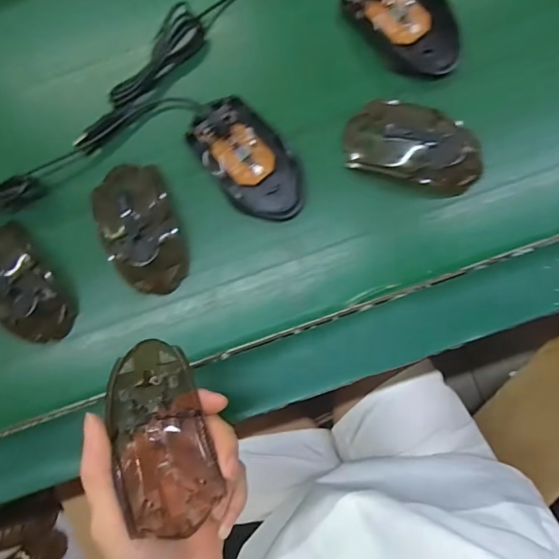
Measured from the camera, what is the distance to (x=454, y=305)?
0.337m

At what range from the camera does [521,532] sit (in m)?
0.428

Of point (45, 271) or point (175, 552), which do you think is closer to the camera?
point (175, 552)

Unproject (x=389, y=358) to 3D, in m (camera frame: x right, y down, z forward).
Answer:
(0.087, 0.063, 0.342)

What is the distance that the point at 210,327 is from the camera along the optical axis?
0.347m

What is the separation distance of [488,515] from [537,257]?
0.275 meters

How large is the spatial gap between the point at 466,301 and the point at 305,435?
0.319 m

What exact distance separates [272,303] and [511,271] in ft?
0.621

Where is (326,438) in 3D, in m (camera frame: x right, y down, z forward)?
(0.063, 0.215, 0.578)

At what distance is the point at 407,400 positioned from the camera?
1.754 feet

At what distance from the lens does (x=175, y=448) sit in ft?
0.906

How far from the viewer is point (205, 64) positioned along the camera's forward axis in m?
0.387

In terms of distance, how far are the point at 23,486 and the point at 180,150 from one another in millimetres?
302

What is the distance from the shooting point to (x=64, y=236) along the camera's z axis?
0.367m

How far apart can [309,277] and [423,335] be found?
0.101 m

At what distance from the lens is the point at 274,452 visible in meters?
0.542

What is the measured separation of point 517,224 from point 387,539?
11.14 inches

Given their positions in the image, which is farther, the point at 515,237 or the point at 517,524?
the point at 517,524

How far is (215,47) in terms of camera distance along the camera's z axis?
1.281 feet

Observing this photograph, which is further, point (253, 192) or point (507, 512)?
point (507, 512)

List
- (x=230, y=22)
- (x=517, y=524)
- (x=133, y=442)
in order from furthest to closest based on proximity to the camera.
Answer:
(x=517, y=524), (x=230, y=22), (x=133, y=442)

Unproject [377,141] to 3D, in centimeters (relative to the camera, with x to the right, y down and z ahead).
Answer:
(7.8, -11.0, 34.5)

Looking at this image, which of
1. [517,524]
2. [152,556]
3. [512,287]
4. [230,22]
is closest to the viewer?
[152,556]
